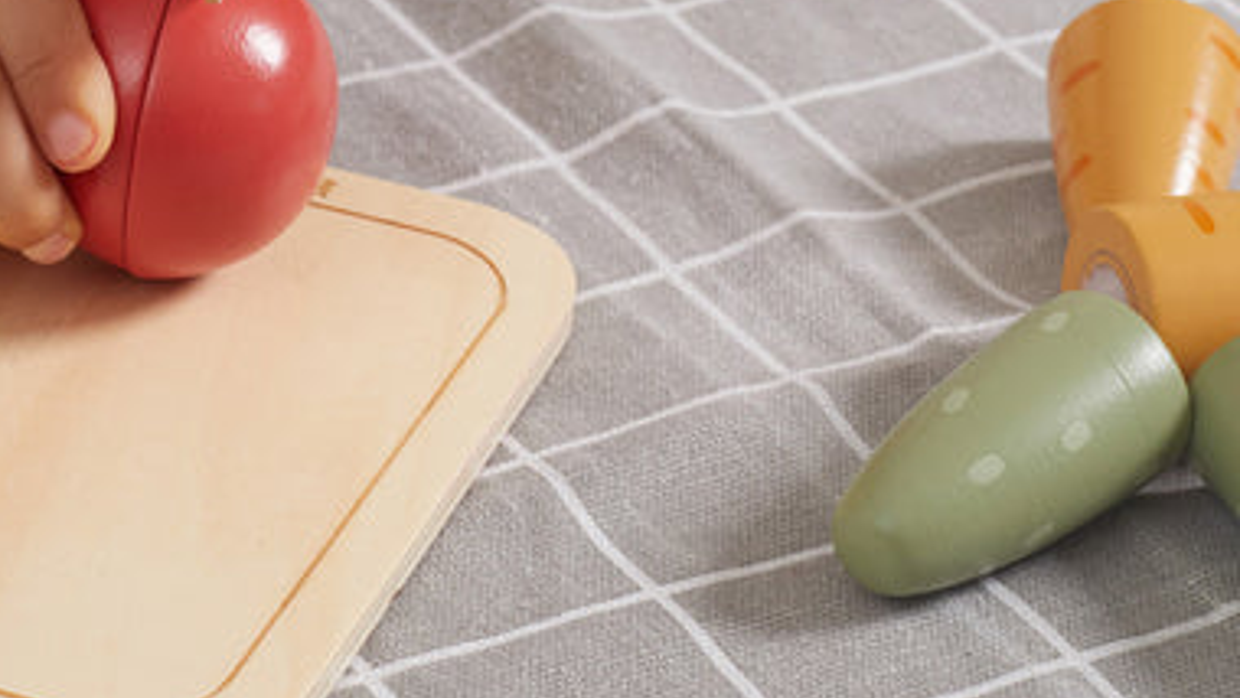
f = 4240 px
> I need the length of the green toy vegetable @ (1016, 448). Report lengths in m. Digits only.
0.061
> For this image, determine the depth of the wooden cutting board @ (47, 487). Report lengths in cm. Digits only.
68.7
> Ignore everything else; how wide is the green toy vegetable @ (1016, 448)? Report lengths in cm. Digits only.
3.0
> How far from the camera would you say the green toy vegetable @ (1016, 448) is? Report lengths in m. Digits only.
0.670
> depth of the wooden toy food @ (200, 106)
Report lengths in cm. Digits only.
72.1
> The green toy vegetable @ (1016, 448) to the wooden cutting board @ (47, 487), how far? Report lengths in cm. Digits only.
15.5
